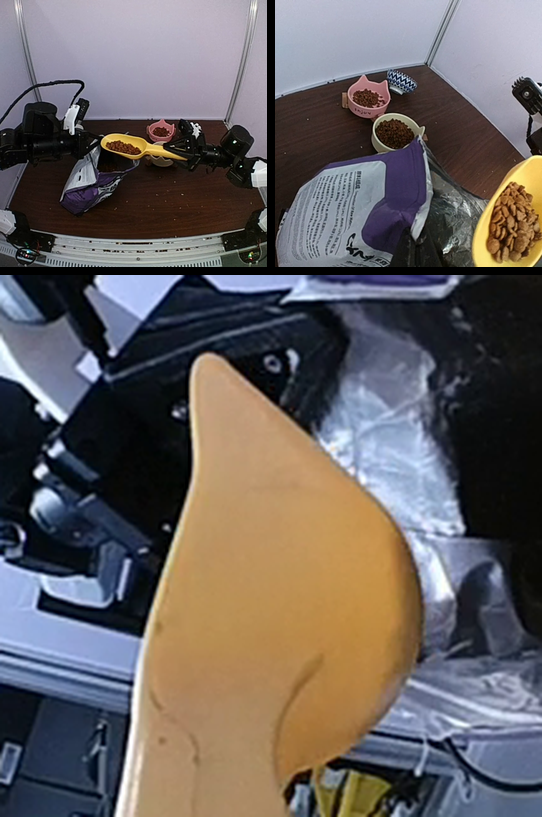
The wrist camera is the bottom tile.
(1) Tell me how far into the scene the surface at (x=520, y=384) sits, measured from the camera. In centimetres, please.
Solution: 22.9 centimetres
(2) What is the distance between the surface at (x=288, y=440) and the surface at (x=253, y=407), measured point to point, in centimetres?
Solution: 1.2 centimetres
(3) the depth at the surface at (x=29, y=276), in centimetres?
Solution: 25.1 centimetres
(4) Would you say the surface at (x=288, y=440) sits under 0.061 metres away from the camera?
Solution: no
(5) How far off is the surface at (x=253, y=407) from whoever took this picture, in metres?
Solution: 0.157 metres
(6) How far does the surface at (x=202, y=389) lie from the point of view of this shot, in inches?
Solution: 6.5 inches
